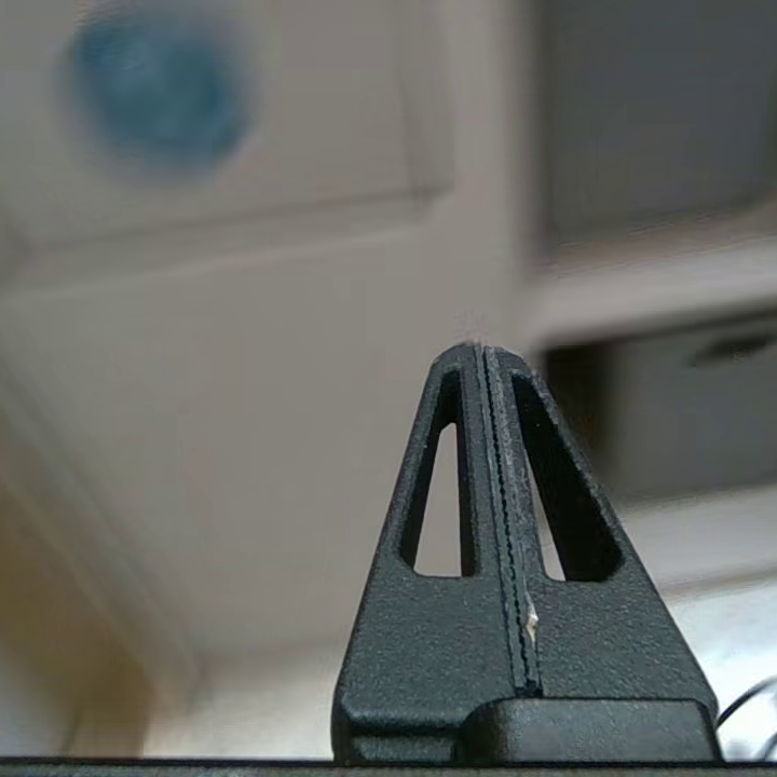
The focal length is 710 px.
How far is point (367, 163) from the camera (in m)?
0.463
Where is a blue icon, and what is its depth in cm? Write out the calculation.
Pixel: (155, 91)
Edges: (77, 94), (244, 87)
Size in the image = √((244 − 77)² + (94 − 87)²) = 167 px
True size ≈ 9.7 cm
Depth = focal length × true size / size in the image = 710 × 9.7 / 167 = 41.2 cm
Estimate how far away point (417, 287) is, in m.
0.514
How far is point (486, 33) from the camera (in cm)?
40.5
